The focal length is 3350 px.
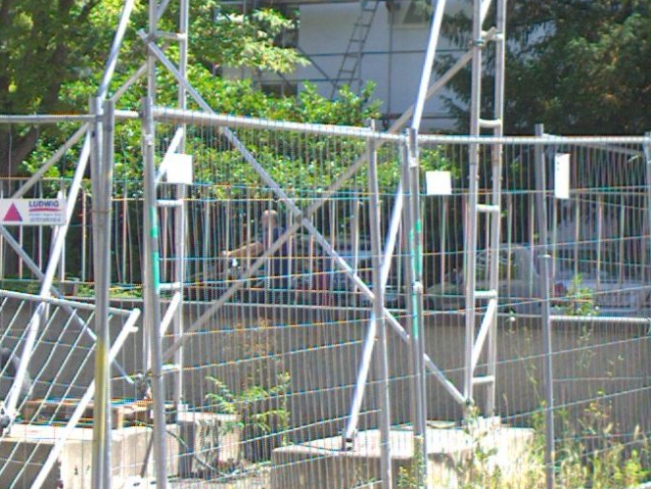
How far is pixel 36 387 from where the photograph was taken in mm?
21243

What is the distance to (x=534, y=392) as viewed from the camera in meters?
20.2

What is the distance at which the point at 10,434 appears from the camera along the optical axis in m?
18.3

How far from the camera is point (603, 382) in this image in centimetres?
2003

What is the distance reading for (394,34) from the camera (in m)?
58.0

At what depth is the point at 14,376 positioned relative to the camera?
2121 cm

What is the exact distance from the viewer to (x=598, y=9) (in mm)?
44615
